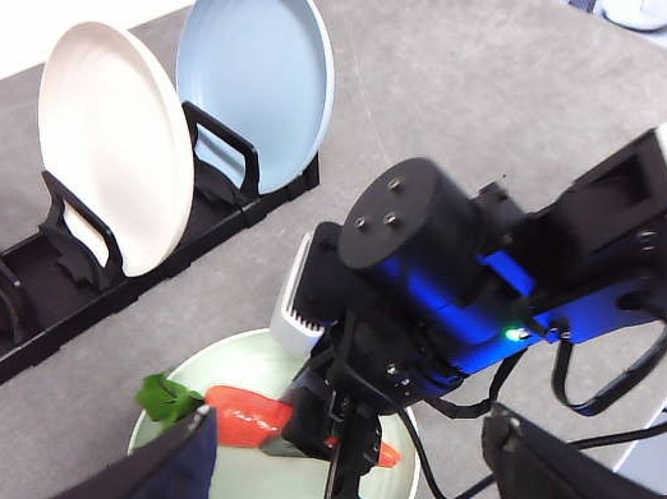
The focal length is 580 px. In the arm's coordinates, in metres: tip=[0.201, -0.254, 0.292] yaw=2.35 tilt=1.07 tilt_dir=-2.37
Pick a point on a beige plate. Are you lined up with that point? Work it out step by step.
Beige plate: at (115, 146)
Going straight down, the gripper lands: below the image
Error right in the image ≈ -0.193 m
Error up in the image ≈ 0.352 m
Image right, in the arm's axes = (cos(yaw), sin(yaw)) = (cos(2.35), sin(2.35)) = (-0.703, 0.711)
Image up, in the arm's axes = (-sin(yaw), cos(yaw)) = (-0.711, -0.703)
Move = error right * image right + error up * image up = -0.193 * (-0.703, 0.711) + 0.352 * (-0.711, -0.703) = (-0.115, -0.385) m
New position = tip + move = (0.201, -0.254) + (-0.115, -0.385) = (0.086, -0.639) m
Length of the move = sqrt((-0.115)^2 + (-0.385)^2) = 0.402 m
Lined up (within 0.02 m)? 0.402 >= 0.02, so no
